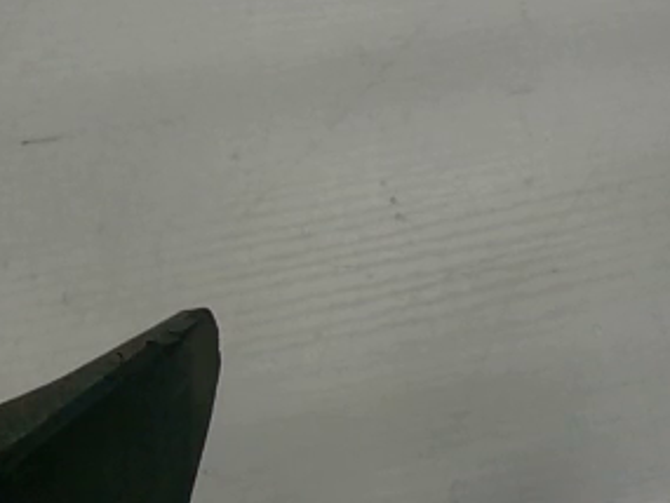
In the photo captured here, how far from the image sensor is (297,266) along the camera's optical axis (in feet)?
0.825

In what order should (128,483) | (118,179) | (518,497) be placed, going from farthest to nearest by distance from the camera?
(118,179) > (518,497) > (128,483)

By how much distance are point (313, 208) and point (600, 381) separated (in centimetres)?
9.0

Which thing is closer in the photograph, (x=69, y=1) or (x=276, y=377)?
(x=276, y=377)

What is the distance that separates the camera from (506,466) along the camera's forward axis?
0.239 metres

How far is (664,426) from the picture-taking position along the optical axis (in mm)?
236

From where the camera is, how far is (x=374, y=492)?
0.790 ft

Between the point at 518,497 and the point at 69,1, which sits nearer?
the point at 518,497

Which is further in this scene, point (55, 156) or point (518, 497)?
point (55, 156)

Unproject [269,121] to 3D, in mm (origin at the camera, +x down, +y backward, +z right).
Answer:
(-36, -258, -17)

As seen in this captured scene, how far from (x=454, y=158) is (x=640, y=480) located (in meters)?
0.099

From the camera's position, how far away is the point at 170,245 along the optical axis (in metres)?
0.255

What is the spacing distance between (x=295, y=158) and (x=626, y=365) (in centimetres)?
10.5

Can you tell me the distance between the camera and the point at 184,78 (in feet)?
0.858

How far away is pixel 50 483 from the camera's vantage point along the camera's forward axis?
103mm

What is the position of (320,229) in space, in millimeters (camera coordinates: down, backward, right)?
(-6, -252, -3)

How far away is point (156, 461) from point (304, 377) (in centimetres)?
11.7

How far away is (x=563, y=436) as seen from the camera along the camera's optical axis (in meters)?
0.239

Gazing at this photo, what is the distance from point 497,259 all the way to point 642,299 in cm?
4.1

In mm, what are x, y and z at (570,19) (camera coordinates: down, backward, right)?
(-67, -257, 67)

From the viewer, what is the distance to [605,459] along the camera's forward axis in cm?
23.7

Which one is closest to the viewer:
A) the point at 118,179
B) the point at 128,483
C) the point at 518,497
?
the point at 128,483

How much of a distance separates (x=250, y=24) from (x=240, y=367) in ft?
0.309
